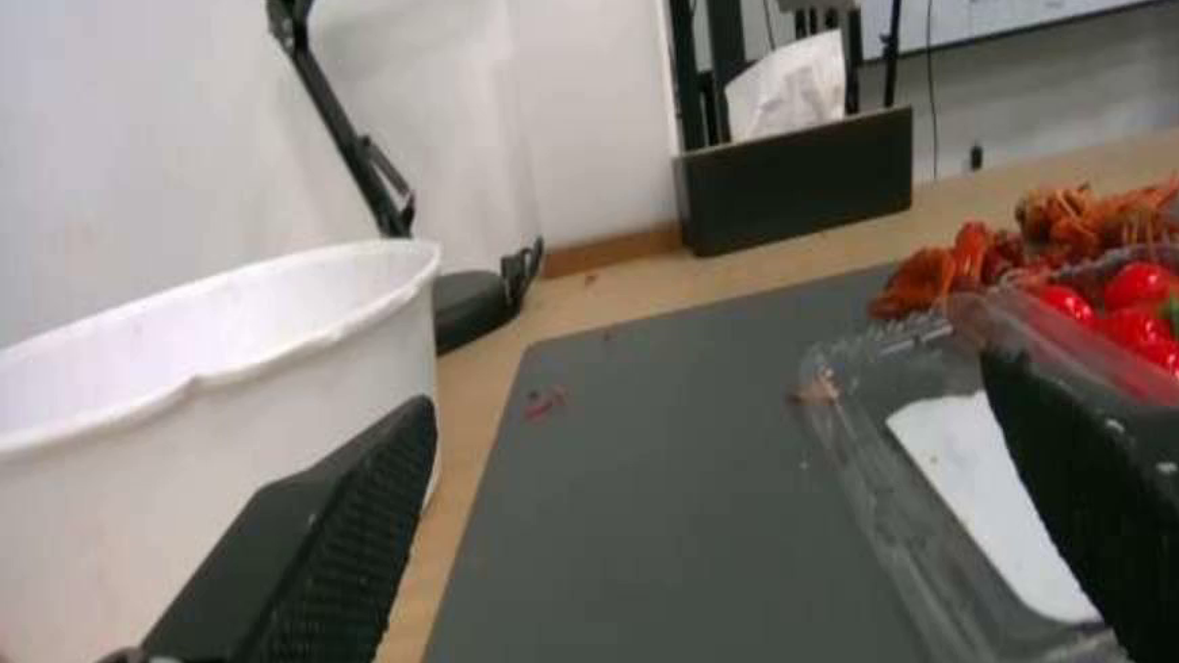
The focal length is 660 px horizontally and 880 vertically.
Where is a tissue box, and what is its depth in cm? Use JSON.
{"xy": [751, 192], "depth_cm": 64.9}
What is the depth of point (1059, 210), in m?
0.439
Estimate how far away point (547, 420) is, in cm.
40.5
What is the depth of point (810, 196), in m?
0.658
